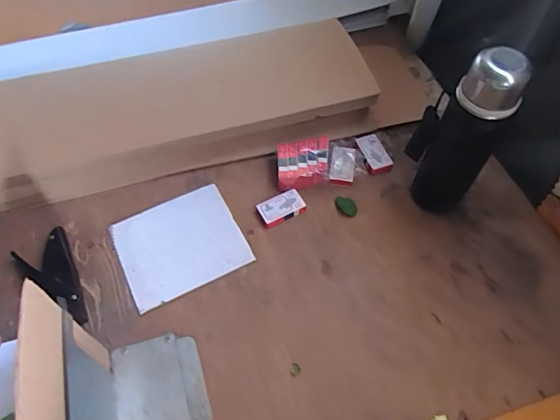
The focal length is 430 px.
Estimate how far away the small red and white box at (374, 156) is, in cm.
73.8
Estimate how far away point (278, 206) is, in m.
0.67
